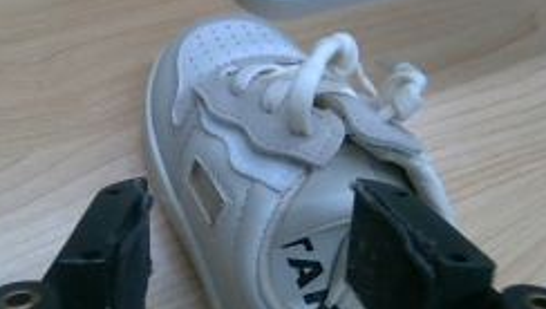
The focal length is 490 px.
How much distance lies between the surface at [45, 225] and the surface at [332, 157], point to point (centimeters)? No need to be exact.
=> 11 centimeters
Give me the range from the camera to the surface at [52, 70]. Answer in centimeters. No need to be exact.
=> 20 centimeters
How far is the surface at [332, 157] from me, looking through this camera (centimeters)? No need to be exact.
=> 12 centimeters
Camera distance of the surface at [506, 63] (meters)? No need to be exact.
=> 0.28 meters
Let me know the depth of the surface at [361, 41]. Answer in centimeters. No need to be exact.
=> 26 centimeters
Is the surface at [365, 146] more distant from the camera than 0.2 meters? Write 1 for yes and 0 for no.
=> 0
